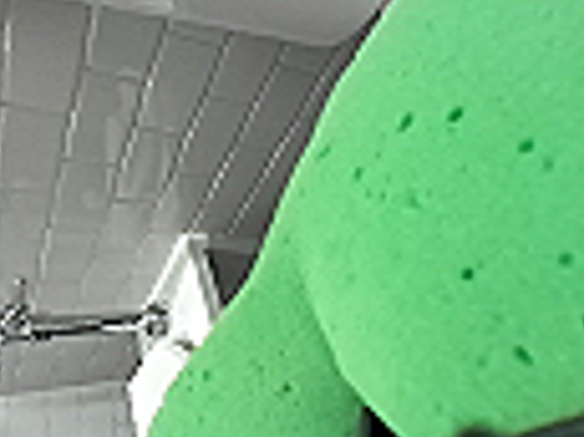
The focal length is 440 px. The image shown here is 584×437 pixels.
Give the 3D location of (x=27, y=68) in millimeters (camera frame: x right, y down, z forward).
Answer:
(-315, -180, 563)

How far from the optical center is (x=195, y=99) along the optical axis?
2.153 feet

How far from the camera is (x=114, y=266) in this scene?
900 mm

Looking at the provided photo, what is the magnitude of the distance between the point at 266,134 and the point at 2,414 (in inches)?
39.27

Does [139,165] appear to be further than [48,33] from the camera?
Yes

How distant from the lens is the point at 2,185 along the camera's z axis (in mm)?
684

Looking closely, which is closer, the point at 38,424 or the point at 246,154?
the point at 246,154

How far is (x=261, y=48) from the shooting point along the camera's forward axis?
2.030 ft

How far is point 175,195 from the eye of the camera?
0.794 metres

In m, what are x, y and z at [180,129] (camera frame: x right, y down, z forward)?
(-0.167, -0.134, 0.689)

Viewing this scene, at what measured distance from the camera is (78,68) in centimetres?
57.8

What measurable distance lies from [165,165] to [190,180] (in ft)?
0.185

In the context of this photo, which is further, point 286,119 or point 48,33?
point 286,119

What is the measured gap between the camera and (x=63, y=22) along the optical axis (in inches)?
20.97

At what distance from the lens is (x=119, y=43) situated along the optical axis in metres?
0.566

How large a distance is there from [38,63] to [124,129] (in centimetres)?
13.3

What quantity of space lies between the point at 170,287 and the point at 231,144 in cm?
35.7
